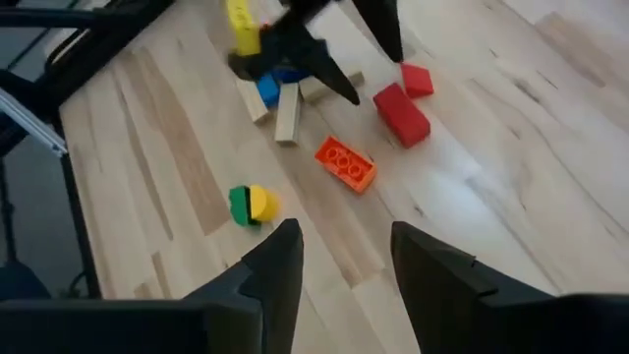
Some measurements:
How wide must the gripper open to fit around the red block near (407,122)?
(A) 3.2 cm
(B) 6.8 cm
A
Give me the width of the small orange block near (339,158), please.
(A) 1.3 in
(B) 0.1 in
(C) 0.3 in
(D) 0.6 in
A
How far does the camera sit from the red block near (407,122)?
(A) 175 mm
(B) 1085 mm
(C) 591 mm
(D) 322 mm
D
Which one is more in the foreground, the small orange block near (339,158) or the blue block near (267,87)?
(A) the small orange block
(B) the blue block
A
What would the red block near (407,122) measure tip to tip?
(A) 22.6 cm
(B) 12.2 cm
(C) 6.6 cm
C
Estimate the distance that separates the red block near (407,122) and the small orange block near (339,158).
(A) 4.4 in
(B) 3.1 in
B
